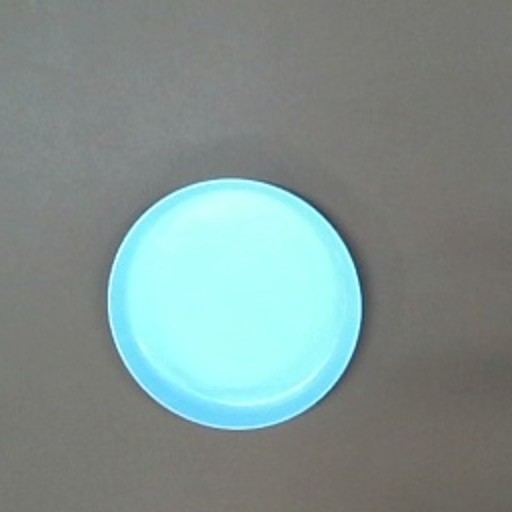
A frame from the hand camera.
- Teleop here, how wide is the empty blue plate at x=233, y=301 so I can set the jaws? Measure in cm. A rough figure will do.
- 19 cm
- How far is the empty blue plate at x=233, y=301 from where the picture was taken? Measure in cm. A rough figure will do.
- 58 cm
